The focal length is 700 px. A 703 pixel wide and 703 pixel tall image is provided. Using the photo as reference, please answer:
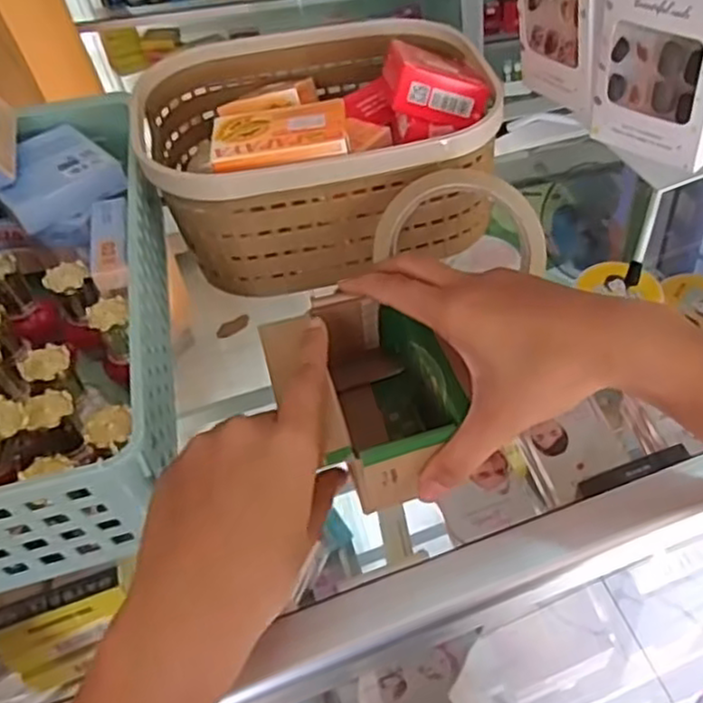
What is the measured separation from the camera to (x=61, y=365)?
380 millimetres

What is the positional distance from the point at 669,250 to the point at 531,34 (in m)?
0.399

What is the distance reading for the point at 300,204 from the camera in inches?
16.33

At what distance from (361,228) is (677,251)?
1.474 feet

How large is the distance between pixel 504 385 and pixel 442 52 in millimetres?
273

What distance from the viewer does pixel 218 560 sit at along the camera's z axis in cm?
27.1

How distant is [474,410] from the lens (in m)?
0.315

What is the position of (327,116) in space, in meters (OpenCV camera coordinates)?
(-0.008, -0.133, 0.400)

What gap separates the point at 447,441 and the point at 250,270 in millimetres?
186

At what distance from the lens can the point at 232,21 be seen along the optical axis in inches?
68.13

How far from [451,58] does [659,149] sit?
0.167 meters

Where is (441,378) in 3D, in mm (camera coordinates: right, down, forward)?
(49, 12, 345)

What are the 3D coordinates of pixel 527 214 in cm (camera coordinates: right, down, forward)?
(10.3, -7.8, 38.1)

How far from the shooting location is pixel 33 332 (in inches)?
17.45

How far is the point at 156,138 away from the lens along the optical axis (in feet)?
1.577

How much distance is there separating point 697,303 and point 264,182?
1.437 feet

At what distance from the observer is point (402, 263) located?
14.27 inches

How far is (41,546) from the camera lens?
1.113ft
